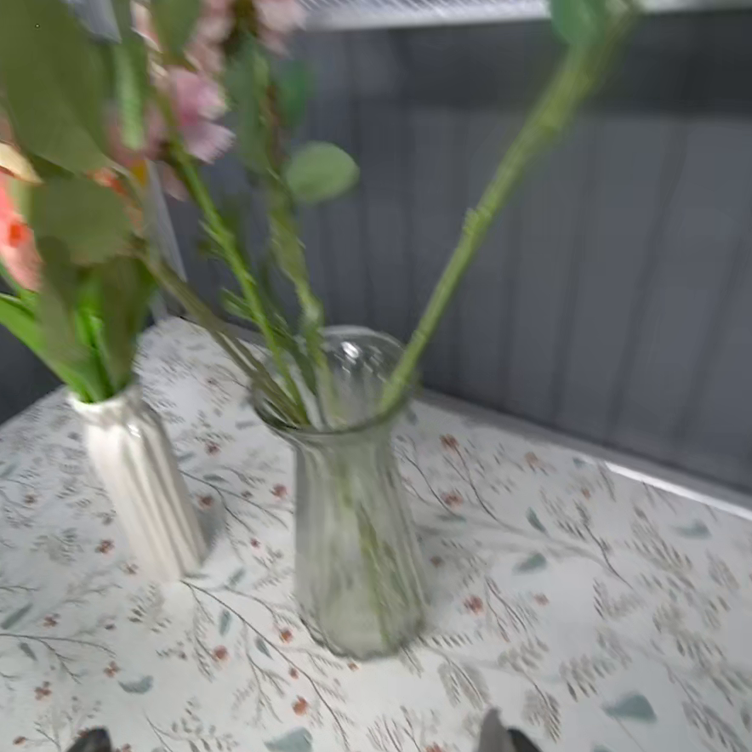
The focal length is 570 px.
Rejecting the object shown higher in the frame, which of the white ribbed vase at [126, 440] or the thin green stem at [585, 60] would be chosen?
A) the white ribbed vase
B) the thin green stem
A
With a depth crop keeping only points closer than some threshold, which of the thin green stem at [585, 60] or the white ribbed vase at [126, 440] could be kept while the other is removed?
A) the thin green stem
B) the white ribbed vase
A
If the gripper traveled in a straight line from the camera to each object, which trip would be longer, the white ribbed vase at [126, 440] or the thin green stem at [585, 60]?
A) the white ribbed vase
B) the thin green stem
A
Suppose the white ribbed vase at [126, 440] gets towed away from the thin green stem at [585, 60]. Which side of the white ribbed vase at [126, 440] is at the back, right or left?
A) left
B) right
B
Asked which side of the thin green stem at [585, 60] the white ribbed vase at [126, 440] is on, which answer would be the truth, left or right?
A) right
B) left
B
